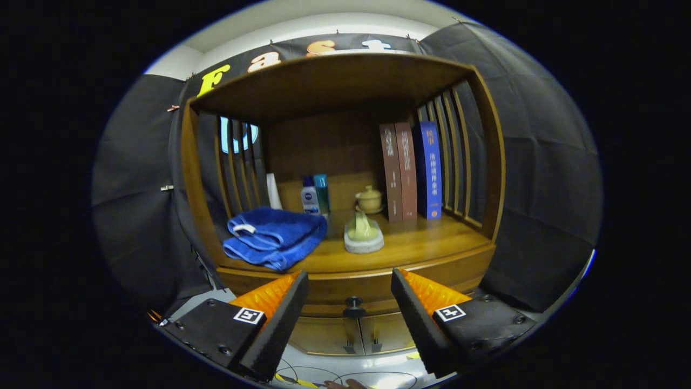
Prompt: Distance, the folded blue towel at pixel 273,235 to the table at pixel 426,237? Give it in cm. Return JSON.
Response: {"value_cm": 28.0}

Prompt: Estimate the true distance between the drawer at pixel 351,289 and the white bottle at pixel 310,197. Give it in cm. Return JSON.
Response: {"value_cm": 34.7}

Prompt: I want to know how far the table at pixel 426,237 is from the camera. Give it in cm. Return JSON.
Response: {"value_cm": 31.2}

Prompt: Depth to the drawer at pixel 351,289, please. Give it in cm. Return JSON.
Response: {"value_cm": 24.0}

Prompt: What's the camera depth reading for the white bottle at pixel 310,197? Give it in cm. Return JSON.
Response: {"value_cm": 51.8}

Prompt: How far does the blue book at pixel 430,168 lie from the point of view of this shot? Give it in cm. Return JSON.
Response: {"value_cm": 36.7}

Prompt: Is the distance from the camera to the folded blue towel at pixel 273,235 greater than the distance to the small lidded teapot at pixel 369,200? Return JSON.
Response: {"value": false}

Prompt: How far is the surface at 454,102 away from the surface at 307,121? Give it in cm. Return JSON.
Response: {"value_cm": 43.3}

